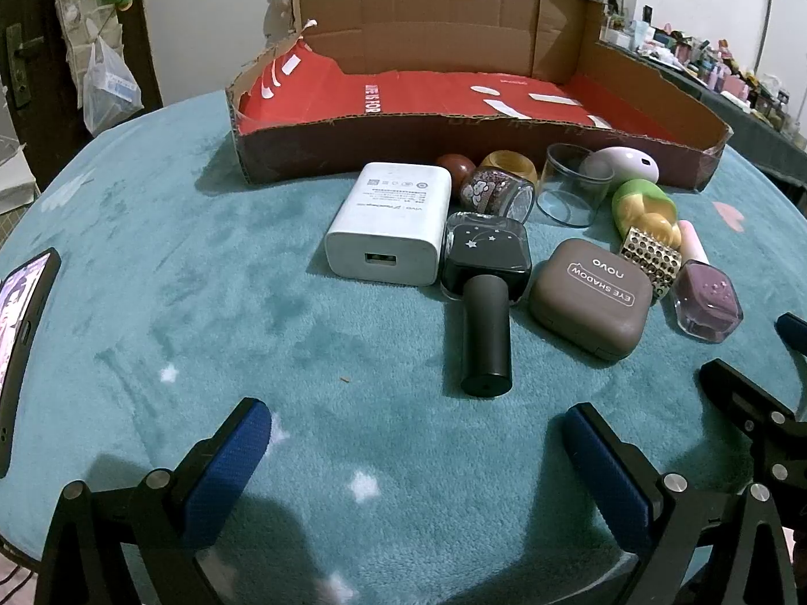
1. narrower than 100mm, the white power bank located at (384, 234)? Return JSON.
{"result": true}
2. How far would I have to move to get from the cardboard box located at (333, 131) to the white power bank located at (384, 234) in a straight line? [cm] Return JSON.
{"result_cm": 8.2}
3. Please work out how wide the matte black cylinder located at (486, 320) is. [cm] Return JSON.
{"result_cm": 1.5}
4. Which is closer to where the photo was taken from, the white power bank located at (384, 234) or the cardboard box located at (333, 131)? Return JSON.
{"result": "white power bank"}
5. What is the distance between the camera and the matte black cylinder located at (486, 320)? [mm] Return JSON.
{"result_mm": 114}
